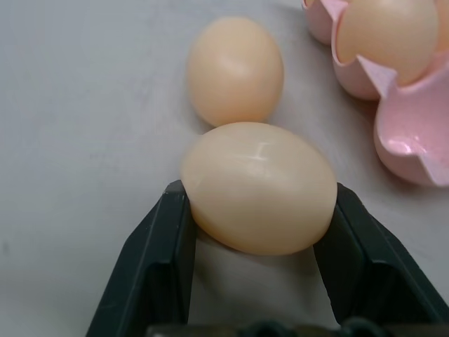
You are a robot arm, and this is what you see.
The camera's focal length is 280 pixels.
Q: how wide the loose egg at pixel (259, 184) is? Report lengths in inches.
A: 1.8 in
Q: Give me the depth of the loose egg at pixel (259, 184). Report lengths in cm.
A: 7.3 cm
